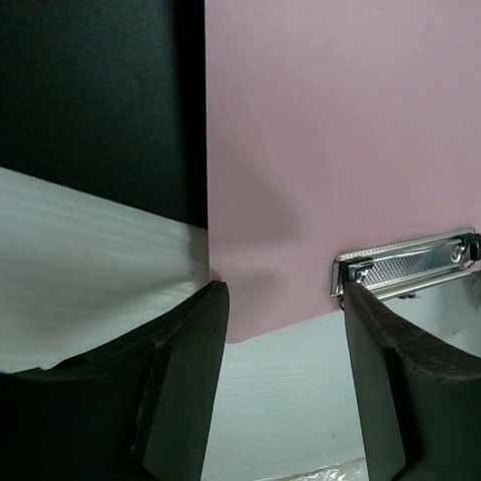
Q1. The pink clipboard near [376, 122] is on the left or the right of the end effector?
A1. right

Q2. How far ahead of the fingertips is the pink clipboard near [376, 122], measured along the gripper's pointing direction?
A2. about 61 mm

